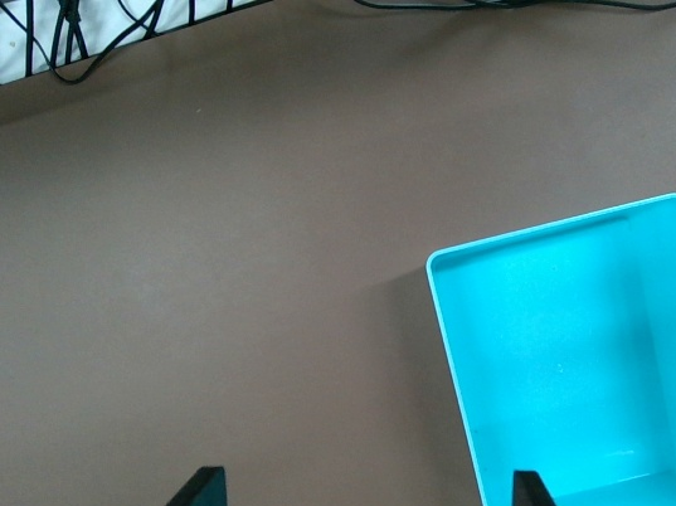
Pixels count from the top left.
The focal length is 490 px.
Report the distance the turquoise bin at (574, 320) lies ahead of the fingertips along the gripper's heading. Around 14.8 inches
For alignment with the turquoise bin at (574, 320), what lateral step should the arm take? Right by 7.9 inches
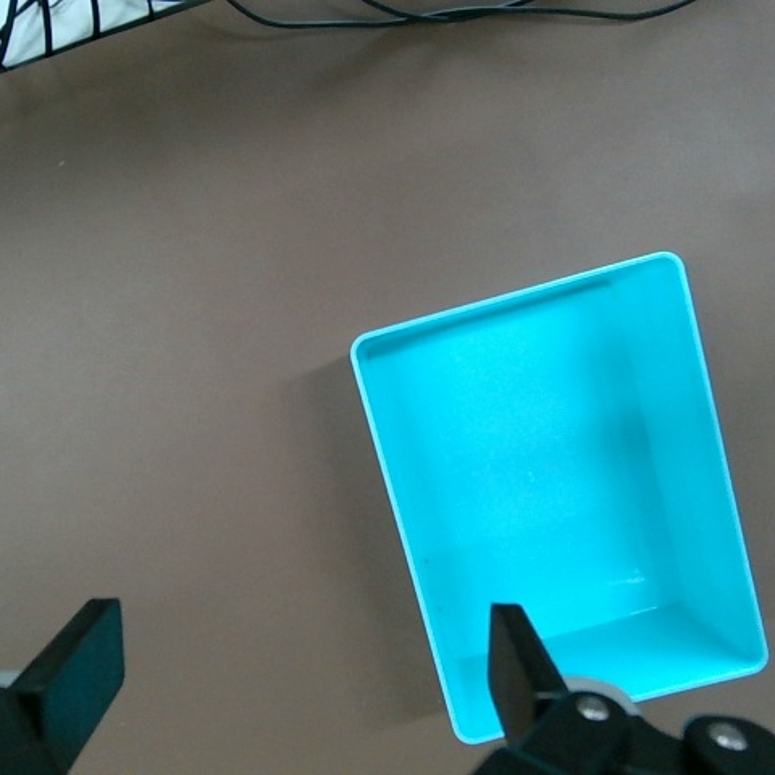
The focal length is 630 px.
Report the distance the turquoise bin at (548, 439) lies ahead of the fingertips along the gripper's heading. Around 14.9 inches
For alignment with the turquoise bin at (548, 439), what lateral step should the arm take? Right by 7.3 inches
